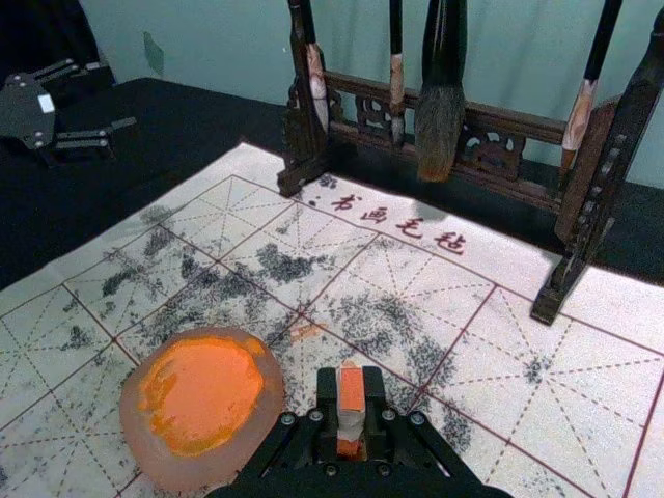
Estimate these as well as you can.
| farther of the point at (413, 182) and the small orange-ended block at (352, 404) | point at (413, 182) |
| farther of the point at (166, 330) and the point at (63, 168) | point at (63, 168) |
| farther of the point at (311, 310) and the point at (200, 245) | point at (200, 245) |
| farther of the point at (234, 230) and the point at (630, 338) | point at (234, 230) |
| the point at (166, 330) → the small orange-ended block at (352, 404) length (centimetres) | 19.9 |
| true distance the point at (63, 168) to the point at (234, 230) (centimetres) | 30.7 |
